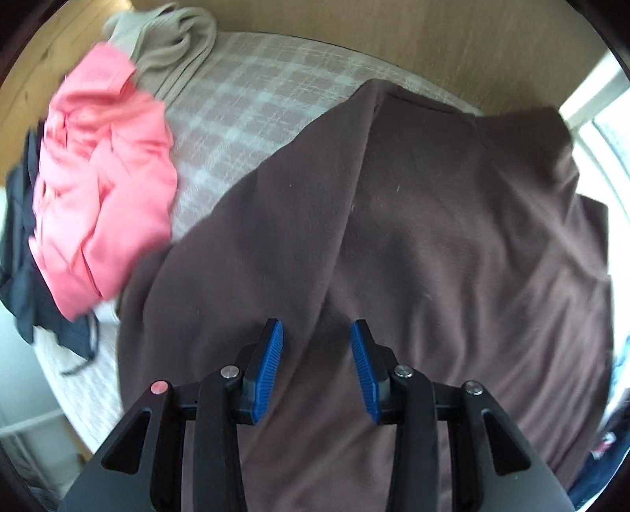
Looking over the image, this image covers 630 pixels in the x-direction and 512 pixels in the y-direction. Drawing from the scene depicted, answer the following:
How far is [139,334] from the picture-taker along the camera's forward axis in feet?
0.43

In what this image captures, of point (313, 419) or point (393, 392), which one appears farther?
point (313, 419)

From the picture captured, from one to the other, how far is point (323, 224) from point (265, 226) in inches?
1.23

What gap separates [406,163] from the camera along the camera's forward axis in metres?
0.13

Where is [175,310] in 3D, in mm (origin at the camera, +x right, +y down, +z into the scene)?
(-82, 28, 124)

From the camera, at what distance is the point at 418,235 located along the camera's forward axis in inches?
4.74

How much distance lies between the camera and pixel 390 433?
114 mm

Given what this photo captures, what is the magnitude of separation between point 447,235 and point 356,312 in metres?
0.07

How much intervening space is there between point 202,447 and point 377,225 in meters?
0.12

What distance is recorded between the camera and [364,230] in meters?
0.13

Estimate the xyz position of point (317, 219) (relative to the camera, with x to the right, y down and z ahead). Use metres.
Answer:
(0.001, -0.022, 0.123)

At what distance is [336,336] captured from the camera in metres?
0.12

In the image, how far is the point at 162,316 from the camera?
4.91 inches

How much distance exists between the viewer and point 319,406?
119 millimetres

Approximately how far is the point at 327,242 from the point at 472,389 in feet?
0.30

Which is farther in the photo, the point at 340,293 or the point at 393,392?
the point at 340,293
